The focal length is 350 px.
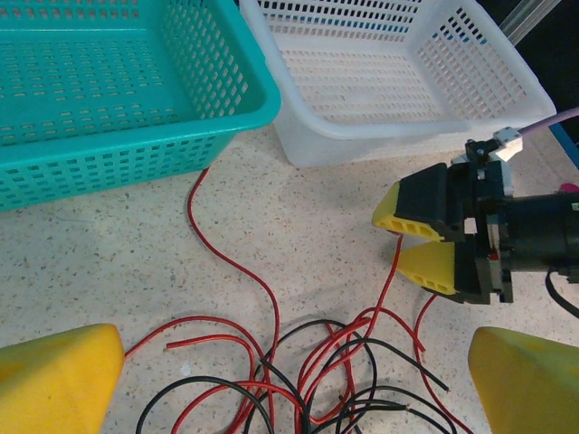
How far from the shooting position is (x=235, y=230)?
321 millimetres

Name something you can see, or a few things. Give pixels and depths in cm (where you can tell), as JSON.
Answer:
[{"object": "cables", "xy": [308, 372]}, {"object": "teal basket", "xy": [136, 155]}, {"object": "white basket", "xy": [362, 136], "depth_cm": 28.0}]

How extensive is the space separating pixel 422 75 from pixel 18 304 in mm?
553

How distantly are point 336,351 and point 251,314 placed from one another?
0.076m

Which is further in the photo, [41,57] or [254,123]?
[41,57]

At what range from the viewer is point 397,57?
531 millimetres

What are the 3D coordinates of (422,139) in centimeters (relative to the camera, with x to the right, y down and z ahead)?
(13.4, -7.8, 35.5)

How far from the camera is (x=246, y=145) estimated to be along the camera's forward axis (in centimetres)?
36.9

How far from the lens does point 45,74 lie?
0.326m

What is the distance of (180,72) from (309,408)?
0.332m

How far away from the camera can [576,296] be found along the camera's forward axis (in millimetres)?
426

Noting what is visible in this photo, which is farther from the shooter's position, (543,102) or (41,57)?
(543,102)

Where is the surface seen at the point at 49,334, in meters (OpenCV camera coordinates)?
(-0.165, 0.081, 0.240)

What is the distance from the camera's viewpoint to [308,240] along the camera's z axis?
0.341 metres

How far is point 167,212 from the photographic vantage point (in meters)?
0.308

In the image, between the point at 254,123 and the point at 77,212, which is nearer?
the point at 254,123

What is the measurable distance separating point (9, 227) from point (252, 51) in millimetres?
230

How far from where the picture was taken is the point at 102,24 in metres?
0.367
